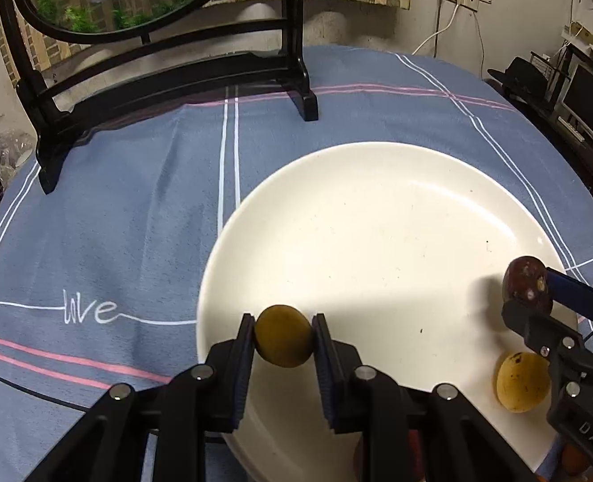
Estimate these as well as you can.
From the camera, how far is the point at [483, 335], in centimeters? 13.9 cm
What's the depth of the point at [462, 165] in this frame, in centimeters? 18.9 cm
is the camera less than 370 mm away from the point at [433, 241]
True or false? True
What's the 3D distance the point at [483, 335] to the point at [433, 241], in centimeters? 7.5 cm
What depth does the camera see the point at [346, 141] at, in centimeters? 25.6 cm
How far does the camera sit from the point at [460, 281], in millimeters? 161 mm
